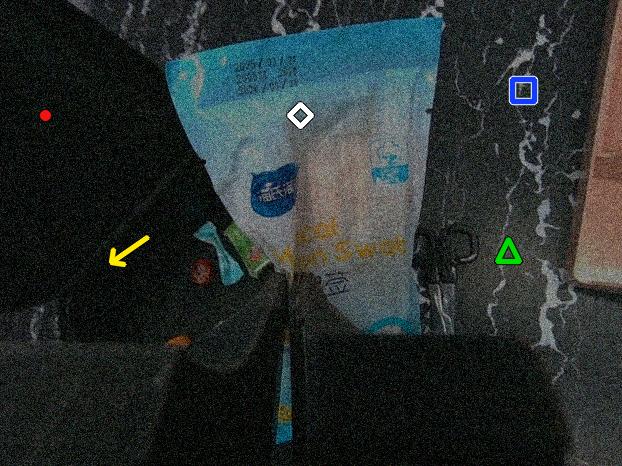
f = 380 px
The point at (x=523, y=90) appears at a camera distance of 31 cm.
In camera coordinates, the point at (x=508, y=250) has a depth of 29 cm.
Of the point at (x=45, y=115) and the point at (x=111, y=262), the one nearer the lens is the point at (x=45, y=115).
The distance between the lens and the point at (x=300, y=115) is 13 cm.
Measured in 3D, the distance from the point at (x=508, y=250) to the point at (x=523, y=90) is 13 cm.
